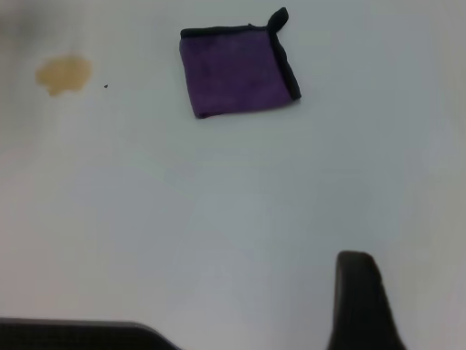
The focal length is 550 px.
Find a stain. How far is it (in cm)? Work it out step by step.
Position in the image: (62, 75)
Opposite edges: (36, 81), (91, 67)
Span in the image = sqrt((91 - 36)^2 + (81 - 67)^2) = 57 px
Physical span ≈ 5.8 cm
Depth = focal length * physical span / span in the image = 550 * 5.8 / 57 = 56.0 cm
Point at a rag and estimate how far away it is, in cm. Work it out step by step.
Position in the image: (235, 75)
Opposite edges: (185, 77), (286, 56)
Span in the image = sqrt((286 - 185)^2 + (77 - 56)^2) = 103 px
Physical span ≈ 11.0 cm
Depth = focal length * physical span / span in the image = 550 * 11.0 / 103 = 58.7 cm
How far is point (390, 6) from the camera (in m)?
0.649
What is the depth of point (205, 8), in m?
0.645
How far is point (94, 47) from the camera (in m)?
0.614
